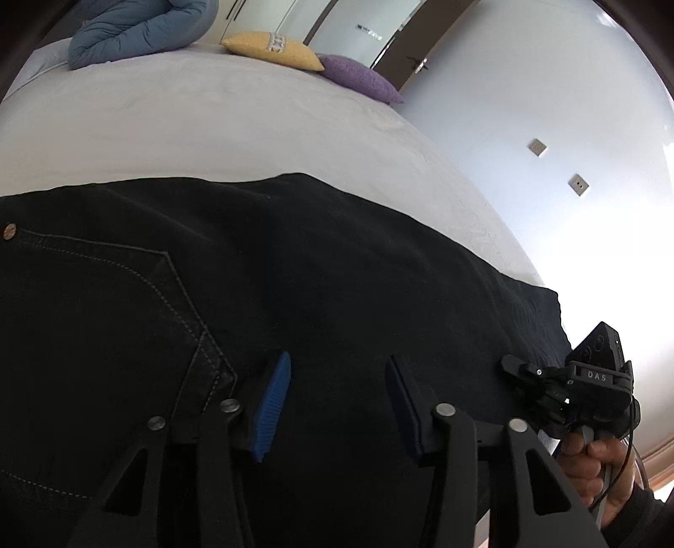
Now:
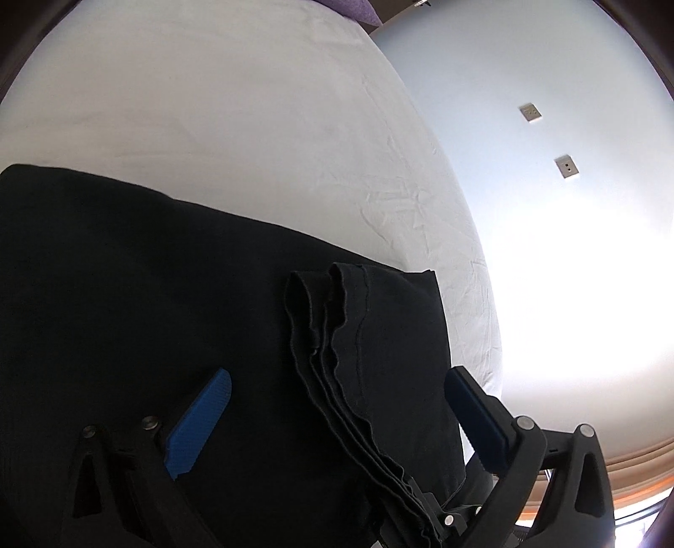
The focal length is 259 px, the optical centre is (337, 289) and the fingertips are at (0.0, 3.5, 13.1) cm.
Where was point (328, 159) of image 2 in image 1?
[441, 213]
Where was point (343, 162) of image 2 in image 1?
[449, 216]
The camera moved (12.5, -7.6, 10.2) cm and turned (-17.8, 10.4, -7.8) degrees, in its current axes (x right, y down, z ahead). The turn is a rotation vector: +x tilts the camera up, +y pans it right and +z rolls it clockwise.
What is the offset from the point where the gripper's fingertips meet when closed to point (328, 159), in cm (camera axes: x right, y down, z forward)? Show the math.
Same point in image 1: (441, 213)
Lens distortion: too large to triangulate
Depth ≈ 23.4 cm
Right of the camera ≈ -0.9 cm
Down from the camera ≈ -12.9 cm
Offset = (right, down, depth) - fingertips = (-0.9, -12.9, 23.4) - (0.0, 3.5, 13.1) = (-0.9, -16.4, 10.3) cm
Between the fingers? no
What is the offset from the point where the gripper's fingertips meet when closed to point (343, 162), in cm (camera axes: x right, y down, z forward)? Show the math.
Same point in image 1: (449, 216)
Lens distortion: too large to triangulate
Depth ≈ 24.7 cm
Right of the camera ≈ 0.6 cm
Down from the camera ≈ -13.2 cm
Offset = (right, down, depth) - fingertips = (0.6, -13.2, 24.7) - (0.0, 3.5, 13.1) = (0.6, -16.7, 11.6) cm
Between the fingers? no
